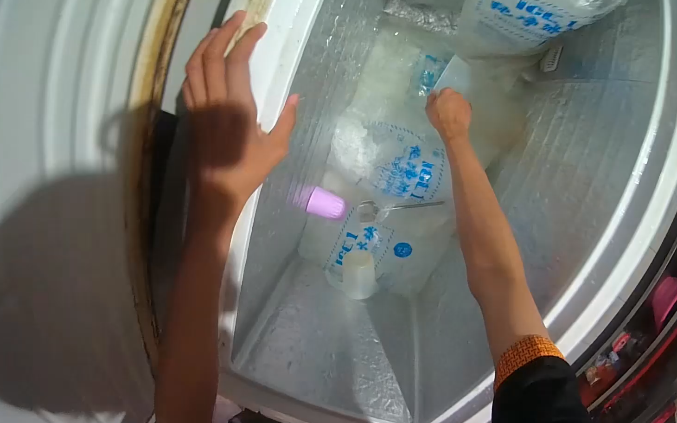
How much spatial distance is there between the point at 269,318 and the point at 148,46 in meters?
0.59

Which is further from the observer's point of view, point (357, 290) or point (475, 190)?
point (357, 290)

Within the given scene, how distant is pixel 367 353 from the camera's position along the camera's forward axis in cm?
61.3

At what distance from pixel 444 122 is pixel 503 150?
261mm

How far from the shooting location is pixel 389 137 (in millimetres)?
661

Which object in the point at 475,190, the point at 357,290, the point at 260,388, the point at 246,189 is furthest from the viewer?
the point at 357,290

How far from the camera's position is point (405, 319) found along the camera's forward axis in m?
0.77

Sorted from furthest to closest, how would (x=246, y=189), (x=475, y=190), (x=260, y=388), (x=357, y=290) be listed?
(x=357, y=290)
(x=260, y=388)
(x=475, y=190)
(x=246, y=189)

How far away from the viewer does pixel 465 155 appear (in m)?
0.42

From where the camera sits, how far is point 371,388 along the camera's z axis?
0.53m

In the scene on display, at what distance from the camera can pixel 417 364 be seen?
0.60 metres

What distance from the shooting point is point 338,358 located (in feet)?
1.87

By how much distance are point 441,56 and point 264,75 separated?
1.871ft

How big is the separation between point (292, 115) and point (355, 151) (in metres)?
0.37

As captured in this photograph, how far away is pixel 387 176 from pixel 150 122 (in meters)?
0.53

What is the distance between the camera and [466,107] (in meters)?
0.51

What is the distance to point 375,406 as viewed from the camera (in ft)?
1.59

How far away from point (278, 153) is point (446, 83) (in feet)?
1.47

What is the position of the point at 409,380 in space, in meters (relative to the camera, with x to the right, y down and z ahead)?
(0.167, 0.392, 0.568)

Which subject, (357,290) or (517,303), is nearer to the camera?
(517,303)

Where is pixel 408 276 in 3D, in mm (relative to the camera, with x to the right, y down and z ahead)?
(205, 188, 799)

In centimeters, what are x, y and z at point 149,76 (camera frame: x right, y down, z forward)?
(-15.9, -11.7, 18.3)
